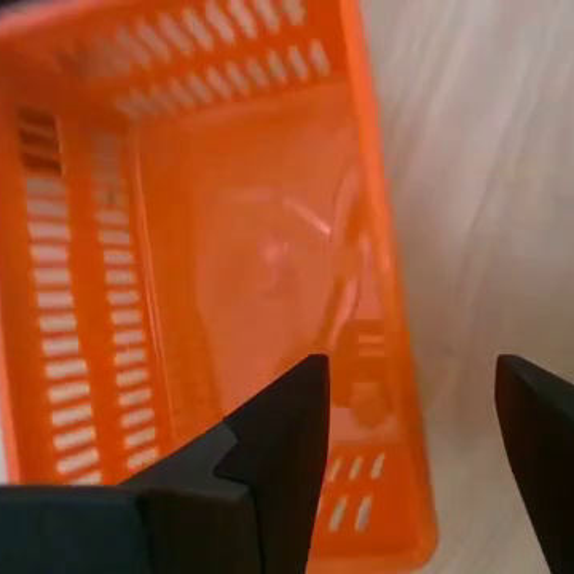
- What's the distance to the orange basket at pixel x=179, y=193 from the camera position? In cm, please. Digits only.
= 18.7
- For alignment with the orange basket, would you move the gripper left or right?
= left
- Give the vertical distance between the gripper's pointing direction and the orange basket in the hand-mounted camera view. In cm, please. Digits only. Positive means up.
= +2.5
